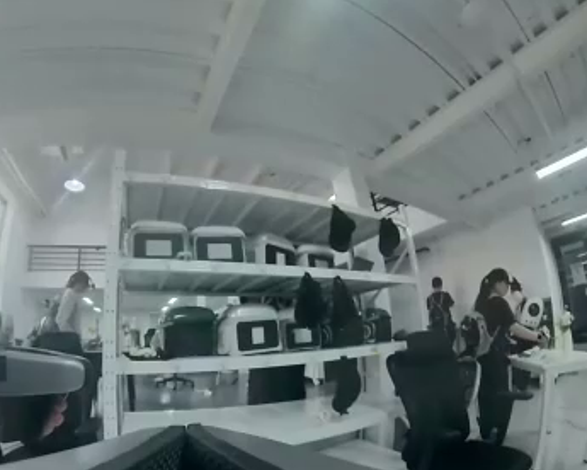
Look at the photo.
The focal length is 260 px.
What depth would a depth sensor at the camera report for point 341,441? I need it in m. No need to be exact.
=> 1.9
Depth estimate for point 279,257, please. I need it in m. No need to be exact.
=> 1.5
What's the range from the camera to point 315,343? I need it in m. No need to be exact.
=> 1.4
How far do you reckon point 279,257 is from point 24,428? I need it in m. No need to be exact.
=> 1.4
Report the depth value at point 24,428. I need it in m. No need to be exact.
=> 0.1
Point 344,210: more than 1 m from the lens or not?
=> yes
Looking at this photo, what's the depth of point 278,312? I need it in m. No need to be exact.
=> 1.4
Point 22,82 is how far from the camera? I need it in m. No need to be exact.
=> 1.0
